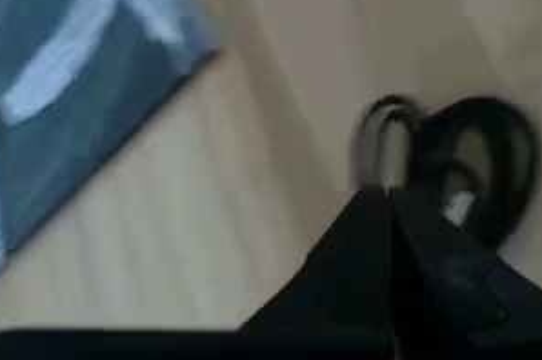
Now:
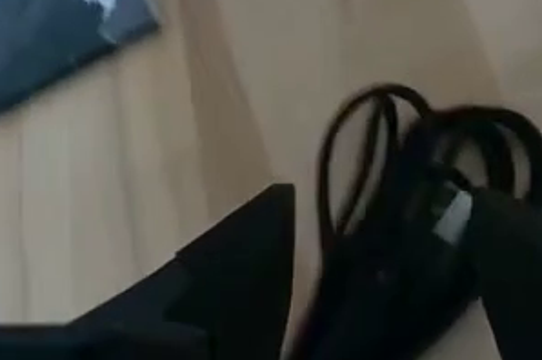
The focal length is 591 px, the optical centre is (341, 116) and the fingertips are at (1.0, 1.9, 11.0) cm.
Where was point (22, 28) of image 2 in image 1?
[121, 71]
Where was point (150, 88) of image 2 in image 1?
[224, 104]
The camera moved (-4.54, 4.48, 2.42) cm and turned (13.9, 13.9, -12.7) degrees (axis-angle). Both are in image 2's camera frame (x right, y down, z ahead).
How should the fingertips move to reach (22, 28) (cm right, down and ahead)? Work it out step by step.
Match in image 1: (121, 71)
Lens distortion: small
Corrected for the turn = (121, 71) rotated by (-13.9, -13.9, 12.7) degrees = (-61, 147)
Parallax in y = 147 − 28 = 119 px
Pixels from centre = 147 − 116 = 31 px
Depth = (focal length × move down − pixels from centre × move ahead) ÷ parallax = (591 × 4.48 − 31 × 2.42) ÷ 119 = (2647.68 − 75.02) ÷ 119 = 2572.66 ÷ 119 = 21.6 cm
Right of the camera = (x − centre x) × depth ÷ focal length = (22 − 341) × 21.6 ÷ 591 = -11.7 cm
Down from the camera = (y − centre y) × depth ÷ focal length = (28 − 116) × 21.6 ÷ 591 = -3.2 cm
Offset = (right, down, depth) − fingertips = (-11.7, -3.2, 21.6) − (1.0, 1.9, 11.0) = (-12.7, -5.1, 10.6) cm
Between the fingers? no
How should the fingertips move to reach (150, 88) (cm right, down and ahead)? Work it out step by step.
Match in image 1: (224, 104)
Lens distortion: small
Corrected for the turn = (224, 104) rotated by (-13.9, -13.9, 12.7) degrees = (50, 208)
Parallax in y = 208 − 88 = 120 px
Pixels from centre = 208 − 116 = 92 px
Depth = (focal length × move down − pixels from centre × move ahead) ÷ parallax = (591 × 4.48 − 92 × 2.42) ÷ 120 = (2647.68 − 222.64) ÷ 120 = 2425.04 ÷ 120 = 20.2 cm
Right of the camera = (x − centre x) × depth ÷ focal length = (150 − 341) × 20.2 ÷ 591 = -6.5 cm
Down from the camera = (y − centre y) × depth ÷ focal length = (88 − 116) × 20.2 ÷ 591 = -1.0 cm
Offset = (right, down, depth) − fingertips = (-6.5, -1.0, 20.2) − (1.0, 1.9, 11.0) = (-7.5, -2.9, 9.2) cm
Between the fingers? no
